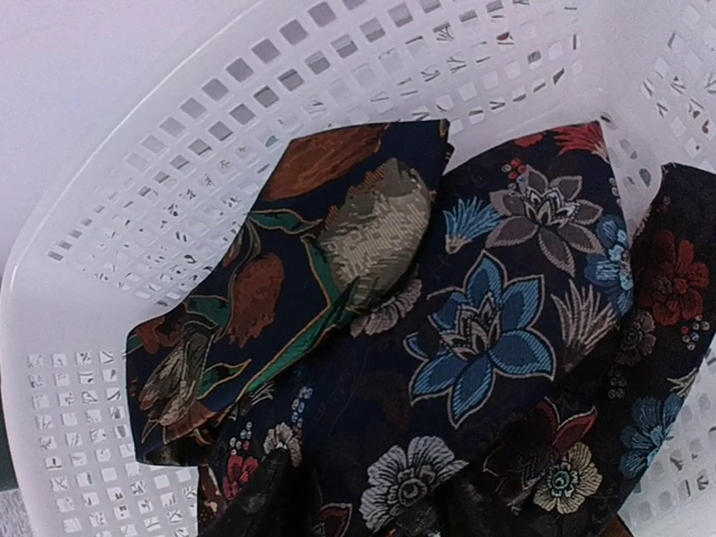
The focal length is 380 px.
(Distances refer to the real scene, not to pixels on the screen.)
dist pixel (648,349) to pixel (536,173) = 7 centimeters
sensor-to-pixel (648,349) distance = 10 centimeters
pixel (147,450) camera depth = 14 centimeters
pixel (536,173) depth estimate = 9 centimeters
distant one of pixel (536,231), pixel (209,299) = Pixel (209,299)
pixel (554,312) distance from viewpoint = 8 centimeters
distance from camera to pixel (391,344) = 9 centimeters
